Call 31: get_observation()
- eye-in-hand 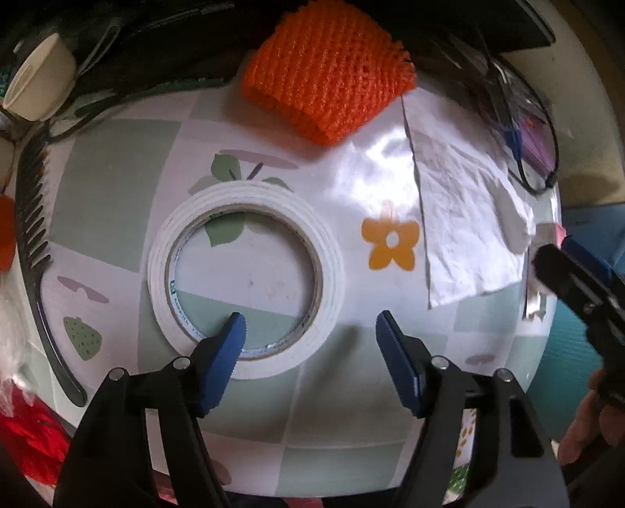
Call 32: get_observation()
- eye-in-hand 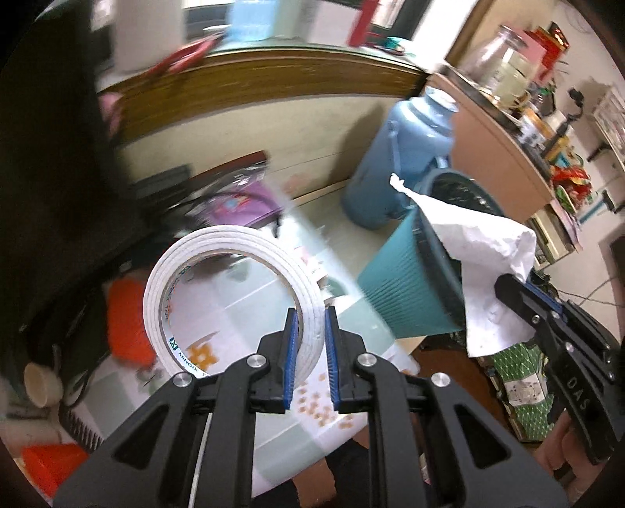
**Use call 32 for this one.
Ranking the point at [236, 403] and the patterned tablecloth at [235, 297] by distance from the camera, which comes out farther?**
Comparing the patterned tablecloth at [235, 297] and the point at [236, 403], the more distant object is the patterned tablecloth at [235, 297].

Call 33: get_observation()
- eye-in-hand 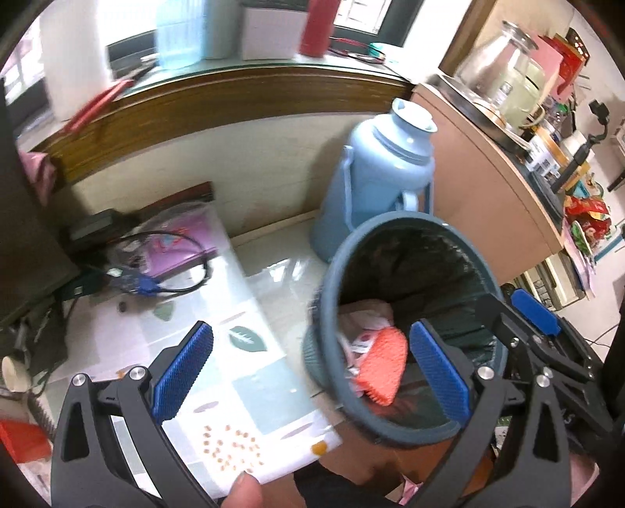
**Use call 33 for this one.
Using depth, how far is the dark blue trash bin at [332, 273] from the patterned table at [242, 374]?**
Going straight from the dark blue trash bin at [332, 273] to the patterned table at [242, 374] covers 21 centimeters.

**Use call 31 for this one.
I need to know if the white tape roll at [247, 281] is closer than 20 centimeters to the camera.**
Yes.

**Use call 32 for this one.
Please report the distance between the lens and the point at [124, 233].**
The point at [124, 233] has a depth from the camera of 22 centimeters.

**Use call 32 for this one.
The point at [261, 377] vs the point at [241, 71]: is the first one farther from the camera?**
No.

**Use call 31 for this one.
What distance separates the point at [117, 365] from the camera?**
In camera coordinates, the point at [117, 365] has a depth of 10 centimeters.

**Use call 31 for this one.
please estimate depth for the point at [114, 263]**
The point at [114, 263] appears at a camera distance of 11 centimeters.

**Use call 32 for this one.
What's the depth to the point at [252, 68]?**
The point at [252, 68] sits 25 centimeters from the camera.

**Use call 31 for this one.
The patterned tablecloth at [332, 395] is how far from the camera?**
The patterned tablecloth at [332, 395] sits 13 centimeters from the camera.

